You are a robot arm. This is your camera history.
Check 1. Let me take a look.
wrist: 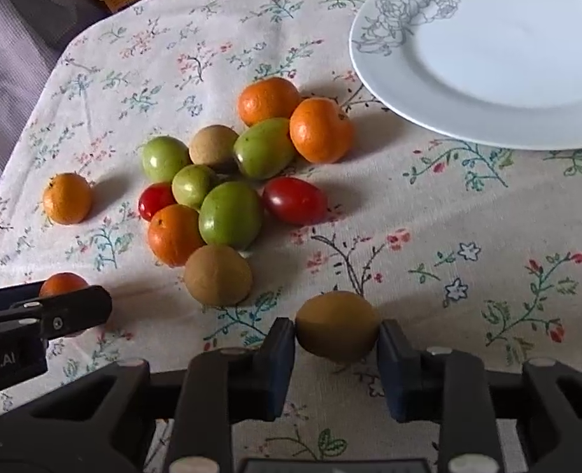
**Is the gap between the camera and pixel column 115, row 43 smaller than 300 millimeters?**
No.

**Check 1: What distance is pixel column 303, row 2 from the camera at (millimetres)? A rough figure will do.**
334 millimeters.

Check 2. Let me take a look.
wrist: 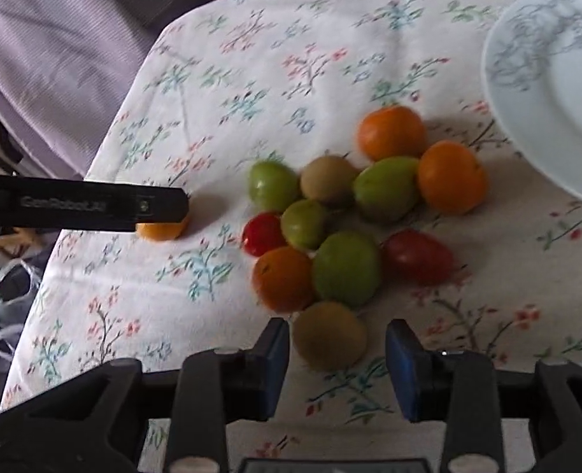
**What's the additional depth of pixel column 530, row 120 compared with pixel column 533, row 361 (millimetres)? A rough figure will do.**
41 millimeters.

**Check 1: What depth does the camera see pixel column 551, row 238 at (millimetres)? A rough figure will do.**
171 millimeters.

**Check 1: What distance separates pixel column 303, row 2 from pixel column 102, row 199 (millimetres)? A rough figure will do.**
207 millimeters.

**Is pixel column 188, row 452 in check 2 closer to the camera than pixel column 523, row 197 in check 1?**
Yes.

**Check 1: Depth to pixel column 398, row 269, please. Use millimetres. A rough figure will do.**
189 millimeters.

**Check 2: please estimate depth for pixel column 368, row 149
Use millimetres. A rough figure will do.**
226 millimeters.

